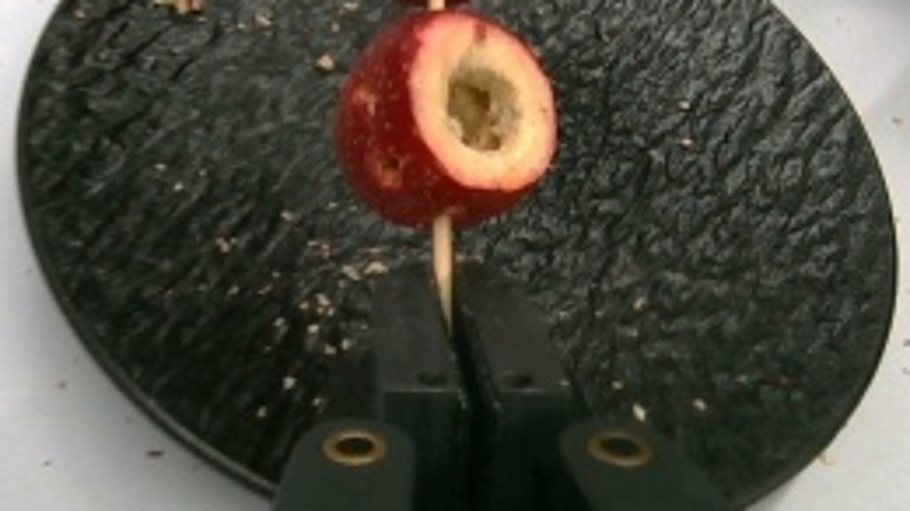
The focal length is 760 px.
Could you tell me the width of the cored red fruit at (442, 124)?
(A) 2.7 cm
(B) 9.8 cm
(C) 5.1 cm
A
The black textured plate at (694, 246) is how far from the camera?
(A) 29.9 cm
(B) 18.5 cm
B
